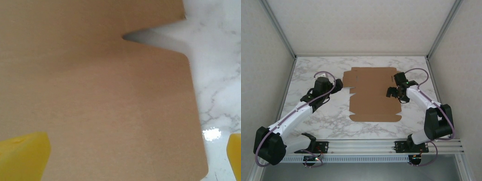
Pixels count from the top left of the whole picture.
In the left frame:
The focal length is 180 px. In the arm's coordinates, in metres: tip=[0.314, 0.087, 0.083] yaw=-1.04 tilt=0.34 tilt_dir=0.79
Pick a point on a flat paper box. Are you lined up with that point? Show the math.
Flat paper box: pixel (91, 74)
Where the gripper would land: (146, 103)
Gap right in the picture ≈ -0.049 m
Gap up in the picture ≈ 0.025 m
Picture right, in the arm's axes = (cos(yaw), sin(yaw)) = (cos(-1.04), sin(-1.04)) = (0.506, -0.862)
Picture up, in the arm's axes = (-sin(yaw), cos(yaw)) = (0.862, 0.506)
Move = gap right · picture right + gap up · picture up = -0.049 · (0.506, -0.862) + 0.025 · (0.862, 0.506) = (-0.003, 0.055) m
New position = tip + move = (0.314, 0.087) + (-0.003, 0.055) = (0.311, 0.142) m
Length of the move = √((-0.003)² + 0.055²) = 0.055 m
Lined up (within 0.02 m)? 0.055 ≥ 0.02, so no
